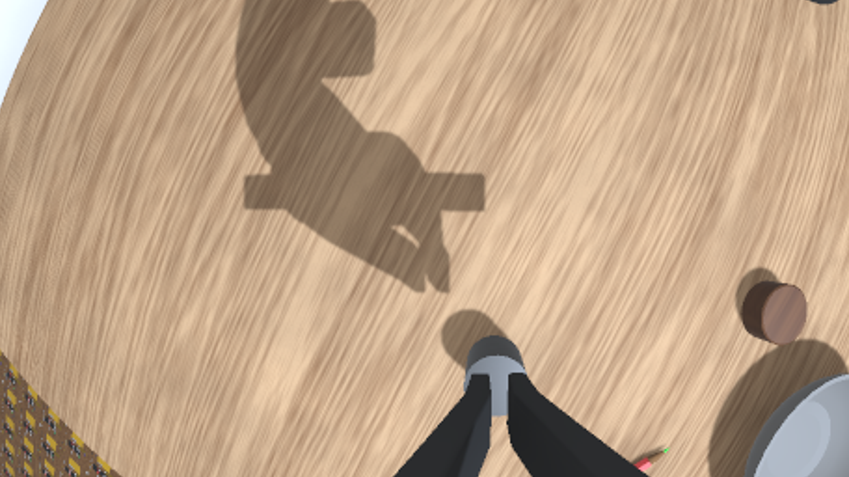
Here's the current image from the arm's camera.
What would it take, sideways and vertically, for the arm to point at the cylinder @ <775, 312>? Tell me briefly. -> 16.4 cm right and 1.0 cm up in the tool frame.
How far does the bowl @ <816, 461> sit to either side of the jaws? Tell me briefly. -> 23.8 cm right or so.
Which way should you move, and how far in each direction, so you point directly at point <129, 455>? Tell me briefly. -> 26.8 cm left and 11.5 cm down, then it's aligned.
For a straight-on approach to point <205, 207>, what lateral and vertical repositioning does the gripper need first? Tell me briefly. -> 17.4 cm left and 7.0 cm up.
How far in front of the tool tip does the cylinder @ <496, 366> sit along the gripper's pointing direction, ignoring sideways offset? Tell me briefly. -> 5.7 cm.
Do you know how far the fingertips are from point <498, 366>? Tell me briefly. -> Approximately 5.8 cm.
